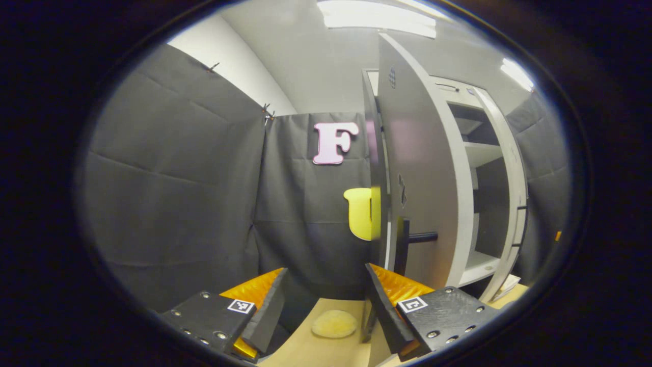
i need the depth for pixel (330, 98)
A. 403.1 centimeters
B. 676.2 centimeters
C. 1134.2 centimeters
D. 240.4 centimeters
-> D
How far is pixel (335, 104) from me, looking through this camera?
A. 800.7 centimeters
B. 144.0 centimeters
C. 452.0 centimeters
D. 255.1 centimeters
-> D
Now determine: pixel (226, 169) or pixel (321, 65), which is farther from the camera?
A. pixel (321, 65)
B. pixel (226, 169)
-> A
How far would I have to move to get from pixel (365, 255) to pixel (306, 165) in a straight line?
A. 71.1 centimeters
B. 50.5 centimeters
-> A
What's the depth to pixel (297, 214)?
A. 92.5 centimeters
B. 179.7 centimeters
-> A
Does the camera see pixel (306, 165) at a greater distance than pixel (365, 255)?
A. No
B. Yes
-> B
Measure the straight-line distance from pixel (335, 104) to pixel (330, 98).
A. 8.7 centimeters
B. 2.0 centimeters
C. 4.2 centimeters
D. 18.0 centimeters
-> D
